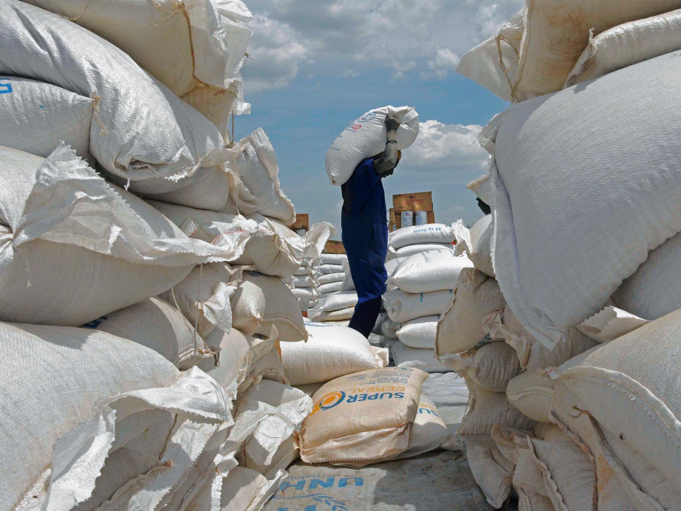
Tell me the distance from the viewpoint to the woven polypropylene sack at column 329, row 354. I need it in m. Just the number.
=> 4.392
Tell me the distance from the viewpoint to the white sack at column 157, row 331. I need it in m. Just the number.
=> 2.504
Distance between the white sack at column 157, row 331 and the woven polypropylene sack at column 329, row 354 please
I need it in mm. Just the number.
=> 1978
